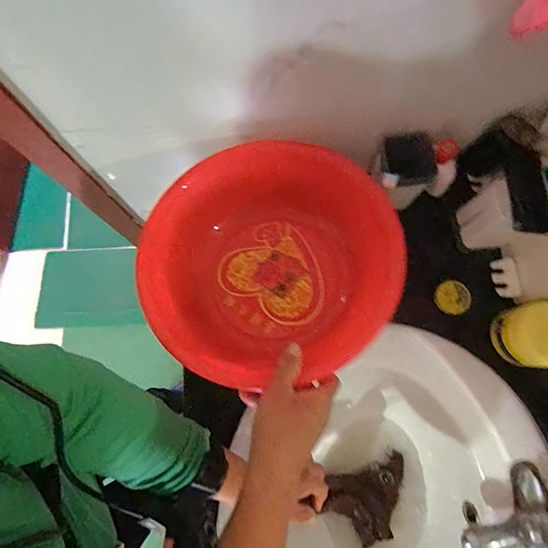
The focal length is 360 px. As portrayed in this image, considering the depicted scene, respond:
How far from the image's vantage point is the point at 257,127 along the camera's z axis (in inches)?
18.13

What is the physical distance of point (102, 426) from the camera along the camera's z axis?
30.4 cm

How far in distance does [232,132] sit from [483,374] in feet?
1.620

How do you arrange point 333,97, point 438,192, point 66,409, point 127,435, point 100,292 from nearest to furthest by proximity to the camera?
point 66,409 < point 127,435 < point 333,97 < point 438,192 < point 100,292

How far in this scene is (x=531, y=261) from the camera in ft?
1.653

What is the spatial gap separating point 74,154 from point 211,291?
273 millimetres

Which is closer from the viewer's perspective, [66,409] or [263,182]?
[66,409]

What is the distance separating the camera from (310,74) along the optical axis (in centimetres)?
38.4

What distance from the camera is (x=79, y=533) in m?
0.341

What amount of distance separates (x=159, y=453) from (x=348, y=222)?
326 mm

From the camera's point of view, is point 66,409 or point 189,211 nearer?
point 66,409

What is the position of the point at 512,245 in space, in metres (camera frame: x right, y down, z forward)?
(0.350, -0.042, 0.521)

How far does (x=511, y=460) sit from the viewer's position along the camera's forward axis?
0.468 m

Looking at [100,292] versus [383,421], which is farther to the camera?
[100,292]

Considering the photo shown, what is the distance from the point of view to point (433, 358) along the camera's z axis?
1.730ft

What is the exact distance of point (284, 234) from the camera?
0.497m

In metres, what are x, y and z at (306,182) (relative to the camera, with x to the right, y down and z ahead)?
(0.042, -0.117, 0.458)

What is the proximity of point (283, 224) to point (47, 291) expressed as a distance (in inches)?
44.24

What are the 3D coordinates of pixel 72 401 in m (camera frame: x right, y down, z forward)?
(-0.162, 0.103, 0.286)

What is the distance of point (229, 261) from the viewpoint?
49.0 centimetres

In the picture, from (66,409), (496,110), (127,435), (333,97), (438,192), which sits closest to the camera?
(66,409)

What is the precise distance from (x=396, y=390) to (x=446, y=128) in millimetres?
394

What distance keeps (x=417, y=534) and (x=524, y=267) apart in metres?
0.423
